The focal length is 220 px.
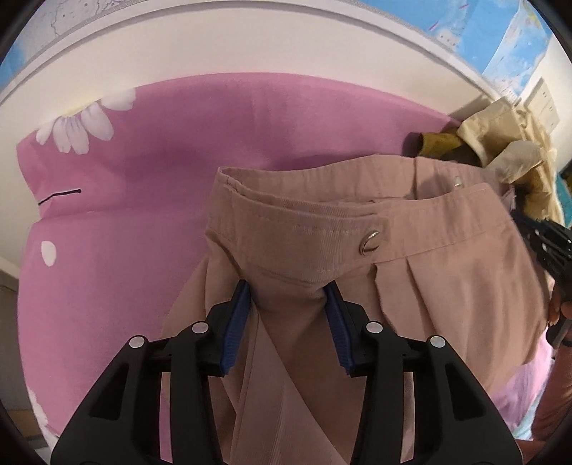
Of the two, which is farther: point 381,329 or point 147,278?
point 147,278

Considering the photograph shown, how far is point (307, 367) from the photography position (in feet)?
0.34

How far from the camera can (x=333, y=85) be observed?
172 mm

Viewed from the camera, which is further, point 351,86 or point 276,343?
point 351,86

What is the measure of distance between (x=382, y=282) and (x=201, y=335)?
11.6cm

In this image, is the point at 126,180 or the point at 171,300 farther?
the point at 126,180

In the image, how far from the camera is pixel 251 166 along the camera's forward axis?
21.4cm

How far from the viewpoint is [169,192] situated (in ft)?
0.62

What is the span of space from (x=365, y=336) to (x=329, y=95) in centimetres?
19.6

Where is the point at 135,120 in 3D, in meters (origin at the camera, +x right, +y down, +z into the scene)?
(-0.140, -0.103, 0.150)

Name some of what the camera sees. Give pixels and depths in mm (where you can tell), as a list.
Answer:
- pink sheet [143, 179]: 194 mm
- tan trousers [393, 286]

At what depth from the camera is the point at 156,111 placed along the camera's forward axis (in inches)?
5.96

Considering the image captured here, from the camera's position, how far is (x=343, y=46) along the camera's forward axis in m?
0.14

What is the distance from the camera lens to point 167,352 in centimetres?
6.5

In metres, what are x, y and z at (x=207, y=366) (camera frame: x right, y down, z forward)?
(-0.027, 0.047, 0.062)

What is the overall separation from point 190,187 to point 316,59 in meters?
0.17

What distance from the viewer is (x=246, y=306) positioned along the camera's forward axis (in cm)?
10.7

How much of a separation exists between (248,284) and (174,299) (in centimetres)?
6.3
